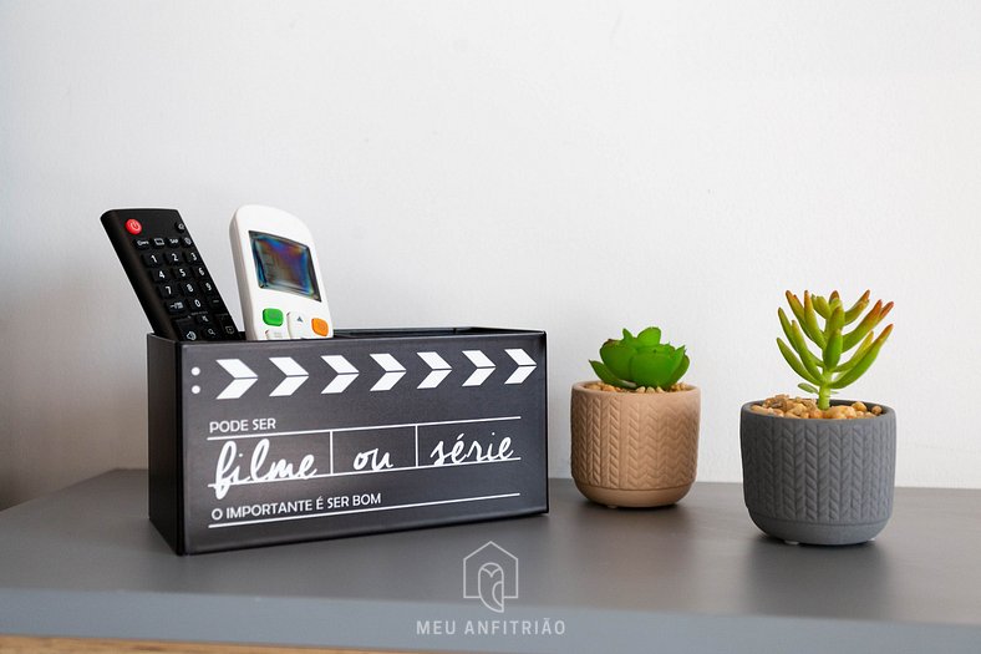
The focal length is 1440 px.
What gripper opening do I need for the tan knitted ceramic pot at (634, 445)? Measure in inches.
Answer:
3.3 inches
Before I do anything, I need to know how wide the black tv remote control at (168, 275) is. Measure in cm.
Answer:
4.8 centimetres
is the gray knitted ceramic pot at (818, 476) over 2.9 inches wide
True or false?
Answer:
true
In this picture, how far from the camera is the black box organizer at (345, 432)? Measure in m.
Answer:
0.878 metres
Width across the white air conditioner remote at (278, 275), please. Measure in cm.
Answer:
5.3 centimetres
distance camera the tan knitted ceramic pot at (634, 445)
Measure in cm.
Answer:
95.3 centimetres
